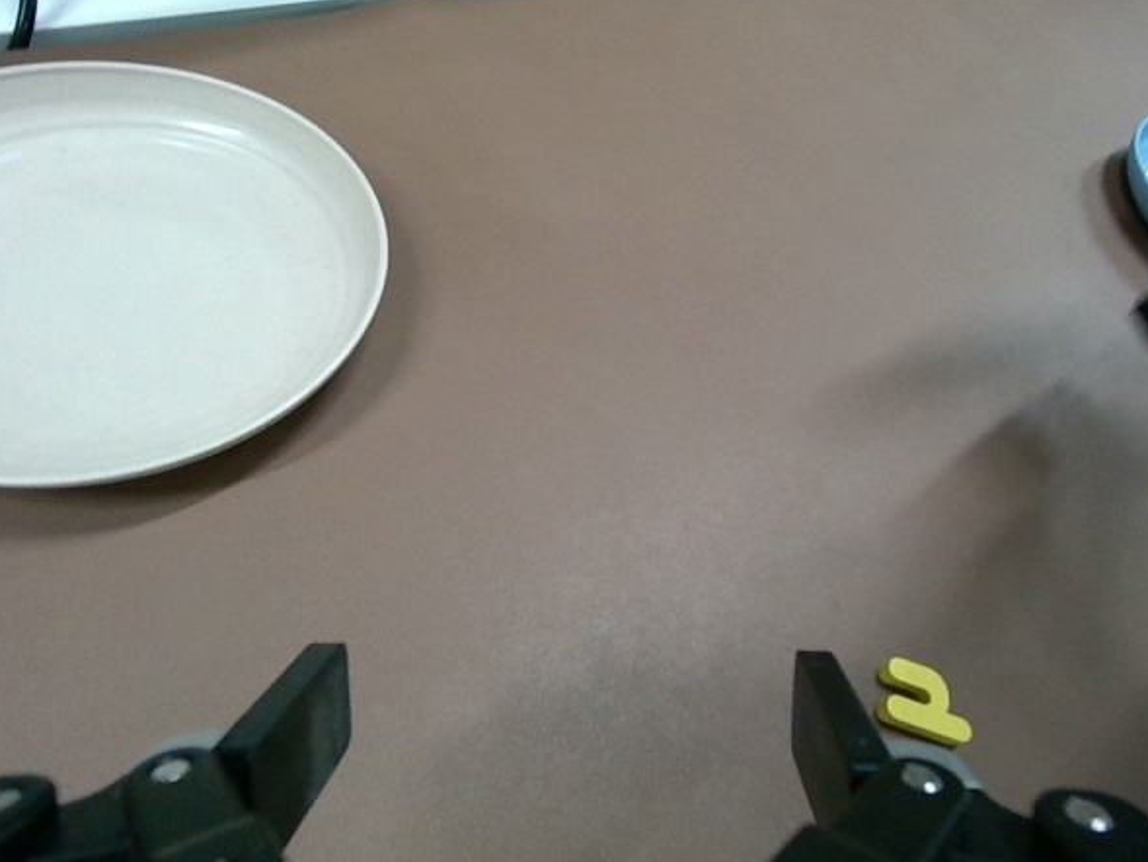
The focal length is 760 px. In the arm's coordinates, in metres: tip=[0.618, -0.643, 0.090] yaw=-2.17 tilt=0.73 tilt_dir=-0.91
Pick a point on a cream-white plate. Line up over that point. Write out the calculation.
Cream-white plate: at (191, 242)
Spot straight below the gripper: (515, 759)
Offset right in the picture ≈ -0.145 m
Offset up in the picture ≈ 0.187 m
Picture right, in the arm's axes = (cos(yaw), sin(yaw)) = (cos(-2.17), sin(-2.17)) = (-0.564, -0.826)
Picture up, in the arm's axes = (-sin(yaw), cos(yaw)) = (0.826, -0.564)
Move = offset right × picture right + offset up × picture up = -0.145 × (-0.564, -0.826) + 0.187 × (0.826, -0.564) = (0.236, 0.014) m
Goal = tip + move = (0.618, -0.643) + (0.236, 0.014) = (0.854, -0.629) m
Length of the move = √(0.236² + 0.014²) = 0.236 m
Lined up already (within 0.02 m)? 0.236 ≥ 0.02, so no
